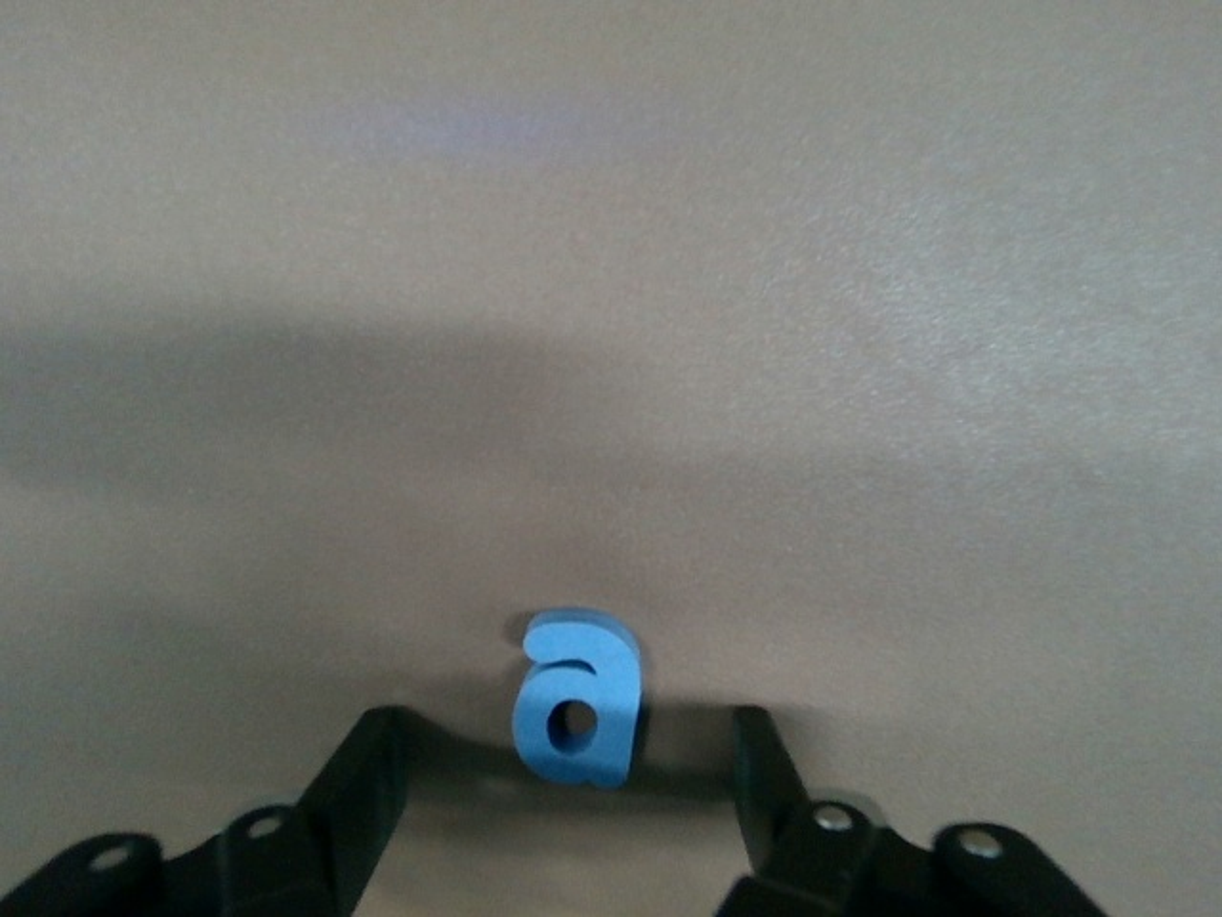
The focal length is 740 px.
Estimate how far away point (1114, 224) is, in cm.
13.6
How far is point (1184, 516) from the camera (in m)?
0.143
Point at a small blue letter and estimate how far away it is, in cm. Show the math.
Location: (587, 658)
Edge pixels: (567, 781), (590, 611)
Span in pixels = sqrt((590 - 567)^2 + (781 - 611)^2) = 172 px
Actual span: about 3.4 cm
Distance from the camera = focal length * actual span / span in pixels = 740 * 3.4 / 172 = 14.6 cm
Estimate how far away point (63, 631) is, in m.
0.154
